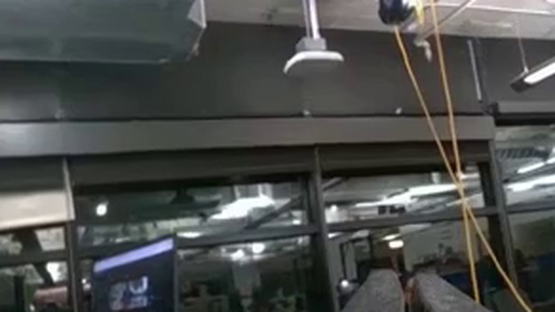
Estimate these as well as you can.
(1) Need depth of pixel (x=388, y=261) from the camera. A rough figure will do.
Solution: 427 cm
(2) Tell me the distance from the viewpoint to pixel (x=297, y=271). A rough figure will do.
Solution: 403 cm
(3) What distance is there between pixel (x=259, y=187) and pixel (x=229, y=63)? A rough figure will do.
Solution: 81 cm
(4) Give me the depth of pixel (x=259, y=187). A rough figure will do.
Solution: 407 cm
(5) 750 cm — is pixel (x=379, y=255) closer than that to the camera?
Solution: yes
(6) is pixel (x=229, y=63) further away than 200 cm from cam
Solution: yes
